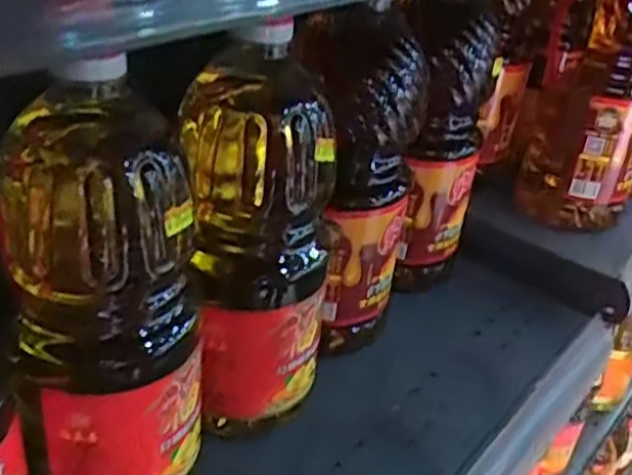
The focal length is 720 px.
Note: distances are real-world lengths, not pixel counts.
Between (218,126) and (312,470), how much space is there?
0.772 feet

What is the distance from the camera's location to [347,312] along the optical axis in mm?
549

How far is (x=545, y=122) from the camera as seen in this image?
701 mm

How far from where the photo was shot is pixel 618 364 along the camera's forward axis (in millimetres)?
1086

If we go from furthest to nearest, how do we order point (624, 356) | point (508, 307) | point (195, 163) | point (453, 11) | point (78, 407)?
point (624, 356)
point (508, 307)
point (453, 11)
point (195, 163)
point (78, 407)

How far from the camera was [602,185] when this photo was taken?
678 millimetres

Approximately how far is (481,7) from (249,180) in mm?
232

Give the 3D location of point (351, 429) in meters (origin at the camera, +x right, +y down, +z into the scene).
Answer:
(0.025, 0.134, 0.501)

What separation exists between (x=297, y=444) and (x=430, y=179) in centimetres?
24.4

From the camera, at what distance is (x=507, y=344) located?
59.8 cm

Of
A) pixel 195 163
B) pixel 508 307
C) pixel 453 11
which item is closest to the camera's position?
pixel 195 163

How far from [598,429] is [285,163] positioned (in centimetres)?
94.3

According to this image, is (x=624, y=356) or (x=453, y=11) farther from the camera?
(x=624, y=356)

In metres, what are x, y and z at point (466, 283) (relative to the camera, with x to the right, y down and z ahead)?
(0.136, 0.041, 0.647)

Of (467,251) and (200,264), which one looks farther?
(467,251)

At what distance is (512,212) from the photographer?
2.391 feet

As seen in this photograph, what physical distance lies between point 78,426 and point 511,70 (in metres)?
0.491

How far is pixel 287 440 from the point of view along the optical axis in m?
0.482

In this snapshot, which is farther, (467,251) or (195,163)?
(467,251)

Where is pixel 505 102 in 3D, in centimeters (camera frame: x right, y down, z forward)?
(18.5, -13.1, 70.0)

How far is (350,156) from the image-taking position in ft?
1.599

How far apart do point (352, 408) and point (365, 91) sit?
0.739ft

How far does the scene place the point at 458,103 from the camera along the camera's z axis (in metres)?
0.568
